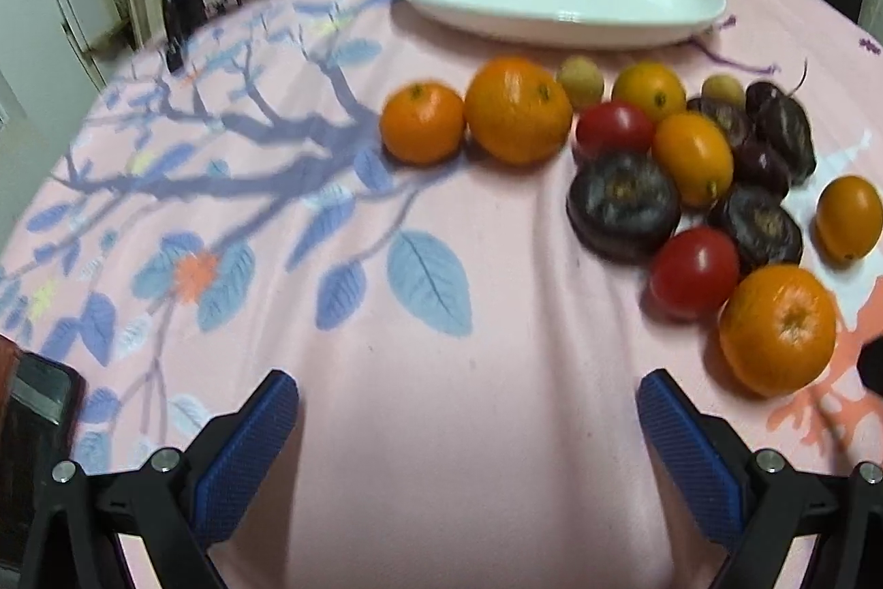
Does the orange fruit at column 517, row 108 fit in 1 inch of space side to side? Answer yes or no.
no

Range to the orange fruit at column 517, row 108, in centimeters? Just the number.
15

